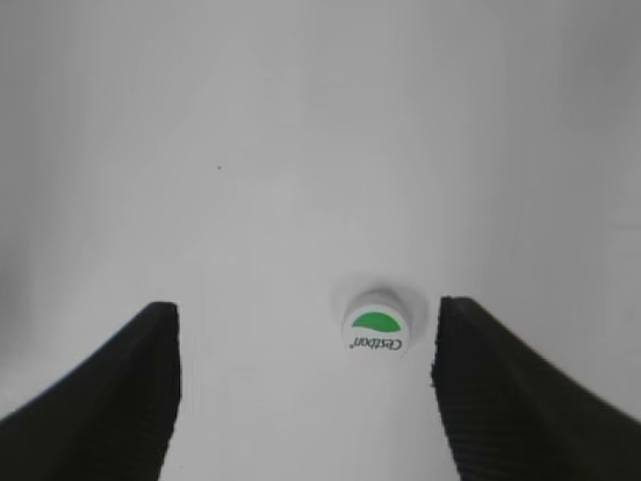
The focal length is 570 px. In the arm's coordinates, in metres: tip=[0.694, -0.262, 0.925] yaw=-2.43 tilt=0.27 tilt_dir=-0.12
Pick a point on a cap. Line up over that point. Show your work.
Cap: at (376, 324)
Going straight down, the gripper lands at: (360, 212)
Error right in the picture: about 0.009 m
Error up in the picture: about -0.048 m
Picture right, in the arm's axes = (cos(yaw), sin(yaw)) = (cos(-2.43), sin(-2.43)) = (-0.757, -0.653)
Picture up, in the arm's axes = (-sin(yaw), cos(yaw)) = (0.653, -0.757)
Move = error right * picture right + error up * picture up = 0.009 * (-0.757, -0.653) + (-0.048) * (0.653, -0.757) = (-0.038, 0.030) m
New position = tip + move = (0.694, -0.262) + (-0.038, 0.030) = (0.656, -0.232) m
Length of the move = sqrt((-0.038)^2 + 0.030^2) = 0.048 m
Lined up before moving (within 0.02 m)? 0.048 >= 0.02, so no
